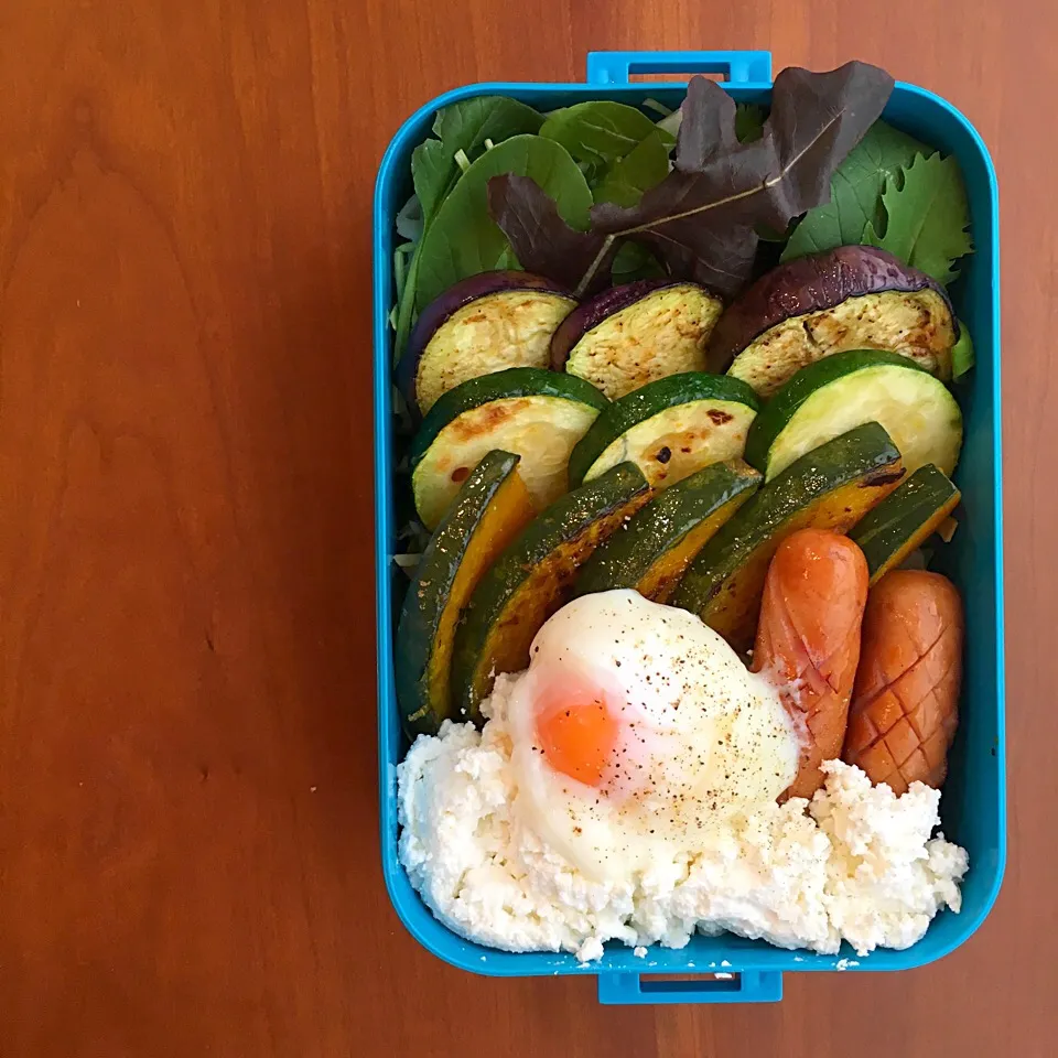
Planning a pinch grasp: is the sausage near x=812, y=641 narrower than the 4cm finger gap?
Answer: Yes
How far does the grilled vegetable slice near x=453, y=586 extend at its longest?
Answer: 5.7cm
I'm curious how long the sausage near x=812, y=641 is.
Answer: 5.2cm
What's the physical length of the blue bento box?
Answer: 19.1cm
Does a 20cm opening suffice to grasp the blue bento box across its width?
Answer: Yes
